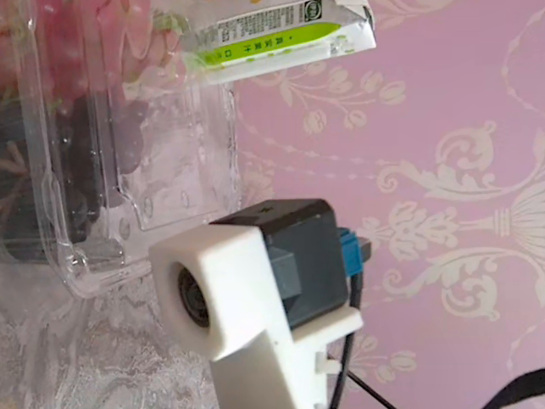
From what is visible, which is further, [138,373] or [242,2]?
[242,2]

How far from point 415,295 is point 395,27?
25.5 cm

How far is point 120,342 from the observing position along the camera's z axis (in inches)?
13.85

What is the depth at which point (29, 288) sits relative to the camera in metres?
0.263

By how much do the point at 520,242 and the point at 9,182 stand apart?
539mm

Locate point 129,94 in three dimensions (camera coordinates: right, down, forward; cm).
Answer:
(-6.5, -4.8, 26.7)

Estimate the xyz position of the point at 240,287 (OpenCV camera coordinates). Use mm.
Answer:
(-9, 20, 154)

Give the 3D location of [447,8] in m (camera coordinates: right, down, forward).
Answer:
(0.149, -0.168, 0.667)

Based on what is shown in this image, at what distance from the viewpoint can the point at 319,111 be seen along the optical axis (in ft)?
2.271

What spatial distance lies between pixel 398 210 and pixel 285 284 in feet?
1.749

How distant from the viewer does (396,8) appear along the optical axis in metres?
0.675

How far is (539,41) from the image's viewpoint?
654 millimetres

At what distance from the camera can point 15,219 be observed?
24.0 cm

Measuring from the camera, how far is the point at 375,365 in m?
0.693

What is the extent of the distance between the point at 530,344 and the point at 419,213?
0.155 meters

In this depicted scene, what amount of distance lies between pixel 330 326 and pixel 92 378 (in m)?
0.197

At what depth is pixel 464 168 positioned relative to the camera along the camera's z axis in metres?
0.669

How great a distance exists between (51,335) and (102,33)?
142mm

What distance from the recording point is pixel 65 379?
0.286 meters
